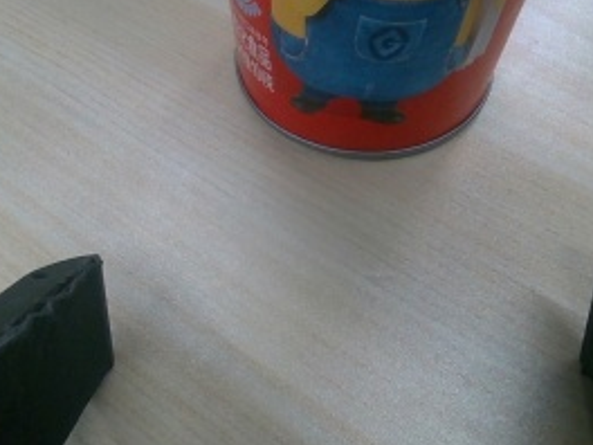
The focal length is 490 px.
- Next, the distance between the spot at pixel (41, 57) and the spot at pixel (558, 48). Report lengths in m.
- About 0.149 meters
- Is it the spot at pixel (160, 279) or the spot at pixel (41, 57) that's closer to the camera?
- The spot at pixel (160, 279)
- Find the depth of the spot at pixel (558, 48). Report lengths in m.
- About 0.142 meters
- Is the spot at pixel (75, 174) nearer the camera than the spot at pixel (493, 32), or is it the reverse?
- The spot at pixel (493, 32)
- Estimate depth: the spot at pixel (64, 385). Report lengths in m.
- About 0.071 meters
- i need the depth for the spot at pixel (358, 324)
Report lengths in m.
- About 0.104 meters
